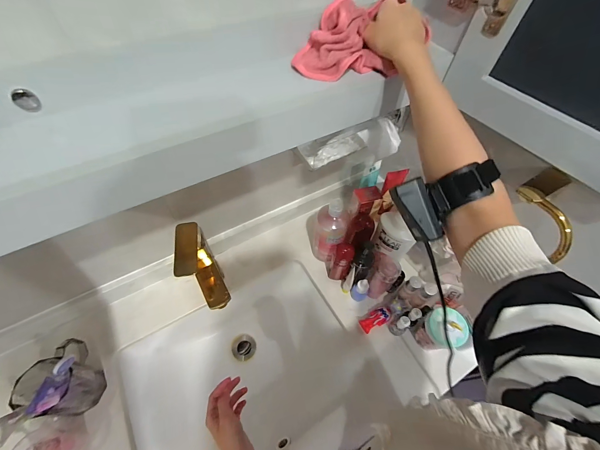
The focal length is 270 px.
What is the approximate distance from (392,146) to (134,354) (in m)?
0.67

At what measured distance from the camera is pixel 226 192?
1.871ft

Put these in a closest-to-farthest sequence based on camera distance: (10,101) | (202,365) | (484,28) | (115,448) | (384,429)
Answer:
(384,429) < (10,101) < (484,28) < (115,448) < (202,365)

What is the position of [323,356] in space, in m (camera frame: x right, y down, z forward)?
(0.055, 0.304, 0.633)

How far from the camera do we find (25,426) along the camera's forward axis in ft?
1.50

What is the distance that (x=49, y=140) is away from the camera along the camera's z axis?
290mm

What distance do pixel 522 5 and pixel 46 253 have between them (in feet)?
2.42

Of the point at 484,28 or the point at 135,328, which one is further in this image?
the point at 135,328

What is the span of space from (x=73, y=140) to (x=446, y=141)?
403 mm

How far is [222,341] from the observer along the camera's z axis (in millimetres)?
683

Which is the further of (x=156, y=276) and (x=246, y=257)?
(x=246, y=257)

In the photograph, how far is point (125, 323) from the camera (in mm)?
561

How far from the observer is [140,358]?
0.58 metres

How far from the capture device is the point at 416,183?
292 millimetres

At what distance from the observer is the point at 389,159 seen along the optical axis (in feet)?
2.20

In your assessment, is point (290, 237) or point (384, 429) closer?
point (384, 429)

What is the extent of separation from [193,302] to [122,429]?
243 millimetres

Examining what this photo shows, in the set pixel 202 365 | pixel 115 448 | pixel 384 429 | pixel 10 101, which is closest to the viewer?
pixel 384 429

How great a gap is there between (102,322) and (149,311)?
0.269 feet

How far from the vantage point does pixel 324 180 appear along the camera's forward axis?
2.255 feet

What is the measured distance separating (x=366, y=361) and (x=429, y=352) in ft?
0.41

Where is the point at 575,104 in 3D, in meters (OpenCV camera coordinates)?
(0.401, -0.174, 0.397)

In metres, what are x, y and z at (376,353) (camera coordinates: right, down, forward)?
(0.154, 0.258, 0.549)
